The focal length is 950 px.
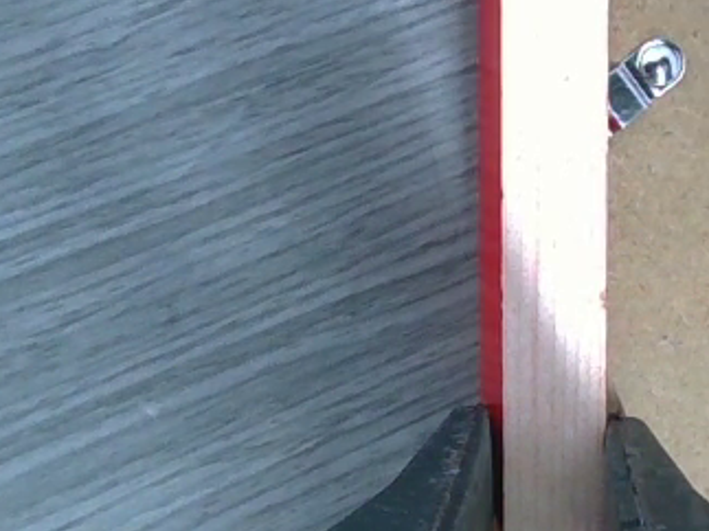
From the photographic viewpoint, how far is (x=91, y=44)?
14.6 cm

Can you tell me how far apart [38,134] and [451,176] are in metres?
0.059

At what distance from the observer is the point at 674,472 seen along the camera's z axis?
11.0 centimetres

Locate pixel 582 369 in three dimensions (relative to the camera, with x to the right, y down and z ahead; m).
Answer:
(0.033, 0.015, 0.136)

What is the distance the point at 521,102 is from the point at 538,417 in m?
0.046

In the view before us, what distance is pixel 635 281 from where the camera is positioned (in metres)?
0.147

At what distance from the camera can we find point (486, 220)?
0.475 ft

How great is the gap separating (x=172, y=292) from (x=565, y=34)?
6.9cm

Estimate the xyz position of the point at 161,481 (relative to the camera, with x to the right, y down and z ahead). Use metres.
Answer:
(-0.028, 0.033, 0.151)

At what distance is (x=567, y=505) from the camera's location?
137mm

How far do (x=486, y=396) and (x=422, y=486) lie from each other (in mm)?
38

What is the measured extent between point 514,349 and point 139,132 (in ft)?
0.204

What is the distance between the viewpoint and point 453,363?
151 millimetres

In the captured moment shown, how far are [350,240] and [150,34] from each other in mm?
40

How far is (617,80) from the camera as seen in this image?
143 mm

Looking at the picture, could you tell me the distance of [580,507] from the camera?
0.451 ft

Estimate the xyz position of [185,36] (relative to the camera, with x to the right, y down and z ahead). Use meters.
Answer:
(-0.023, -0.033, 0.146)

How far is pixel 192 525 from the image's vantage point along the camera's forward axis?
151 millimetres
